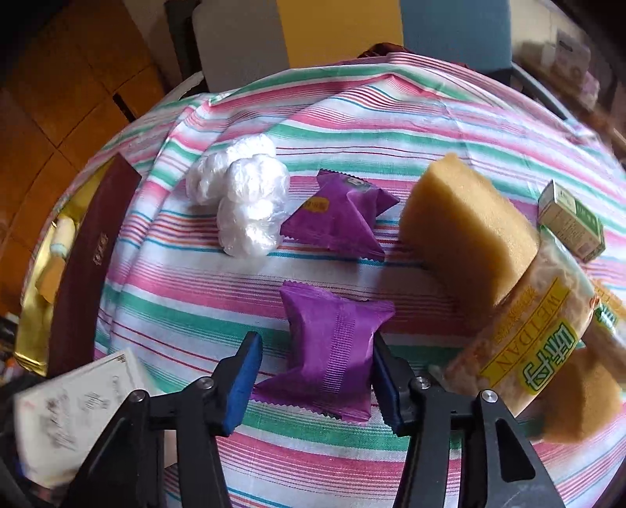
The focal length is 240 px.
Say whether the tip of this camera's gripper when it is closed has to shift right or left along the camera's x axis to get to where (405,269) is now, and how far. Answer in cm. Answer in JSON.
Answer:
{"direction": "right", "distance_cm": 5.3}

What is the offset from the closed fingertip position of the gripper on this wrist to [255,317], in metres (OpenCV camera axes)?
(-0.033, -0.012, 0.005)

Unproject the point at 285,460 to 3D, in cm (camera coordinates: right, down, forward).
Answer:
(-1.3, 9.7, 9.6)

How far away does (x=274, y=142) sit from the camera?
0.629ft

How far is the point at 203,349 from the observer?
0.426 feet

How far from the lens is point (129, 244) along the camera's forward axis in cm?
17.6

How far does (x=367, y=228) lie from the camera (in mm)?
116

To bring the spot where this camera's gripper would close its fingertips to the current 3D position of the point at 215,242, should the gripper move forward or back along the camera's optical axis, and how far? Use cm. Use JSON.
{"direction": "forward", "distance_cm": 3.3}

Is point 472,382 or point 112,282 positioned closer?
point 472,382

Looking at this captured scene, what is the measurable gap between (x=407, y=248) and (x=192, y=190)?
155mm

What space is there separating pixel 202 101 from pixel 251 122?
0.180 meters

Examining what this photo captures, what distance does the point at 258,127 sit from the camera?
21.8 cm

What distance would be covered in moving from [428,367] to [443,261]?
0.178 feet

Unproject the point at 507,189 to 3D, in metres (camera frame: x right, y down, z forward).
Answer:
(0.162, -0.070, 0.140)

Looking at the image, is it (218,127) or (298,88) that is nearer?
(298,88)

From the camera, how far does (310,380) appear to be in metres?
0.093

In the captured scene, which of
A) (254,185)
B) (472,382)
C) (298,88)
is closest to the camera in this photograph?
(472,382)

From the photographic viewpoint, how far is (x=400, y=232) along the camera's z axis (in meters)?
0.133

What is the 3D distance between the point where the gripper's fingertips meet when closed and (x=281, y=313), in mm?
23

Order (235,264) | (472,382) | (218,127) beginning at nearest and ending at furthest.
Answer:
(472,382), (235,264), (218,127)

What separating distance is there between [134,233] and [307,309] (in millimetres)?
192

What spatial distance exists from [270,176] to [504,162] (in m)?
0.209

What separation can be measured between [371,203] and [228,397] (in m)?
0.117

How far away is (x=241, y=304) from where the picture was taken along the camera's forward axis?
13.9cm

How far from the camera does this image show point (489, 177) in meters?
0.148

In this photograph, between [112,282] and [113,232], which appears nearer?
[112,282]

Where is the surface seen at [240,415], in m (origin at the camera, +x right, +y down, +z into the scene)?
(-0.026, 0.053, 0.076)
